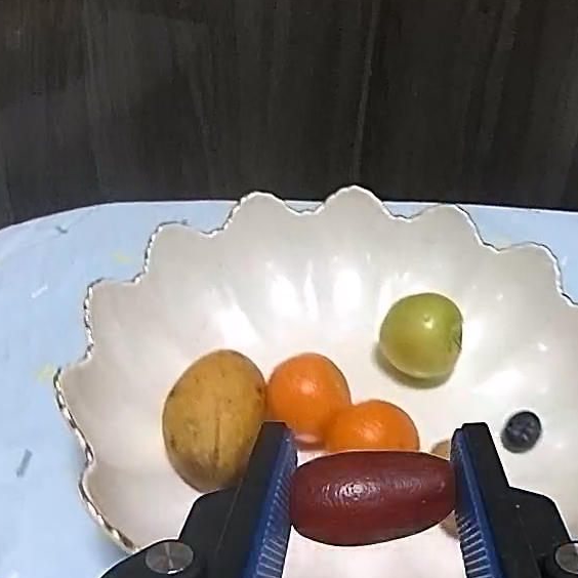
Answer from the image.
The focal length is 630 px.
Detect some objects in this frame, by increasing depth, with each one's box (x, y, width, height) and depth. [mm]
- orange fruit: [325, 400, 94, 52]; 282 mm
- orange fruit: [265, 353, 85, 92]; 298 mm
- dark blueberry: [501, 410, 41, 43]; 320 mm
- green apple: [379, 292, 84, 90]; 338 mm

